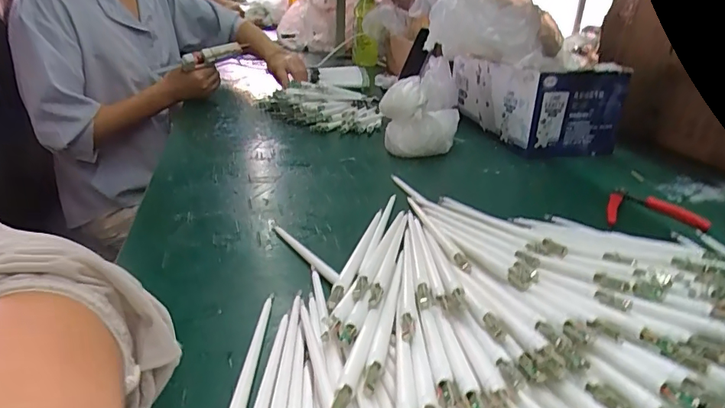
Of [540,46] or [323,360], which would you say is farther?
[540,46]

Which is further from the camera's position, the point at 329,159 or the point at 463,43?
the point at 463,43

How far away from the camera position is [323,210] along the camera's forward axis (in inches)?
20.94

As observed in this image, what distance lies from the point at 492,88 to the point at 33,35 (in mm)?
801

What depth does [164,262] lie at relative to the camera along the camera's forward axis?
1.413 ft

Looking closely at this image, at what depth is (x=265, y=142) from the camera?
76.2 centimetres

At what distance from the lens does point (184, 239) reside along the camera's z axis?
46.6cm

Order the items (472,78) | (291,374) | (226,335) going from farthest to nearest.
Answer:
(472,78) → (226,335) → (291,374)

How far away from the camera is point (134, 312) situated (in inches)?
8.28

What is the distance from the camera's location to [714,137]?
2.405ft

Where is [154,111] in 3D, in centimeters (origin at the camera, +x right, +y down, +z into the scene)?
(-42.9, -19.1, 98.4)

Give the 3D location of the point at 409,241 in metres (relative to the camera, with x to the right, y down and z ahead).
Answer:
(0.045, 0.036, 0.461)

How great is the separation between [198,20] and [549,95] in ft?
2.781

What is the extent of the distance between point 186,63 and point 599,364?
0.919 meters

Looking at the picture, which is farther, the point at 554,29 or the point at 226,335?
the point at 554,29

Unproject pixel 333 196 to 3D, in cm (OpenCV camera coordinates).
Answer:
(-3.4, -0.9, 56.2)

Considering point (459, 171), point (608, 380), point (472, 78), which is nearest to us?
point (608, 380)

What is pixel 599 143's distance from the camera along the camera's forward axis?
0.771m

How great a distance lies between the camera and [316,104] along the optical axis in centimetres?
85.5

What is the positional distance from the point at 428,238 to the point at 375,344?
0.179 metres

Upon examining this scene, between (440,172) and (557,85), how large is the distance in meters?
0.216

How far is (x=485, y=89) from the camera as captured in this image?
822 millimetres

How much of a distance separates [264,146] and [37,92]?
0.475 meters
